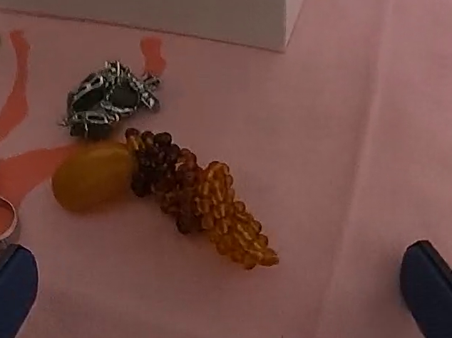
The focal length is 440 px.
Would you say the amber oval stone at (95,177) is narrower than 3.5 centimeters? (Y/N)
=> Y
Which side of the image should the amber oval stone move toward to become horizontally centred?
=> right
